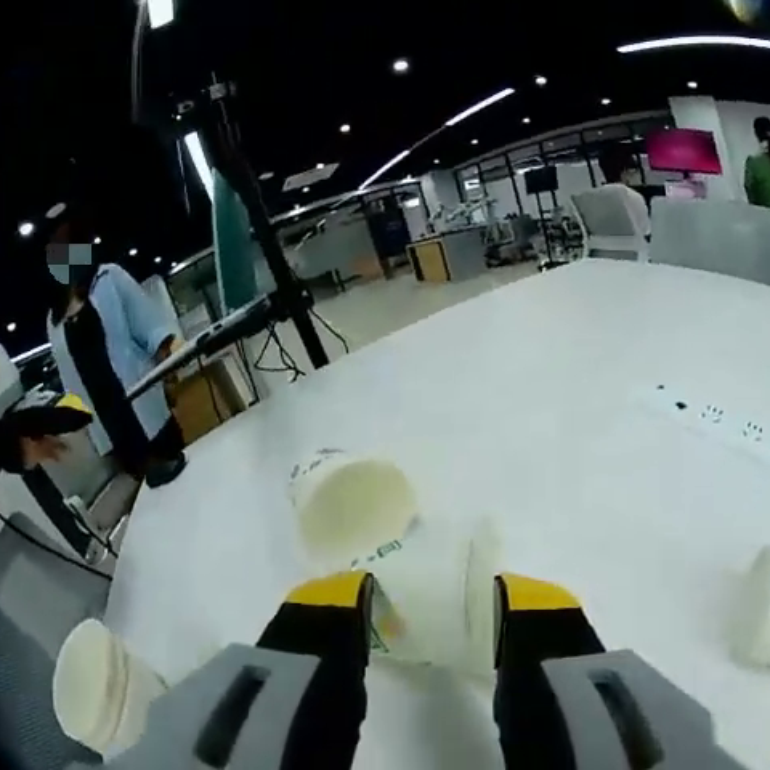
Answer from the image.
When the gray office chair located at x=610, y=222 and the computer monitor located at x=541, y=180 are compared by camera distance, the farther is the computer monitor.
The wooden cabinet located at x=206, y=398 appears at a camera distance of one thousand five hundred seventy-nine millimetres.
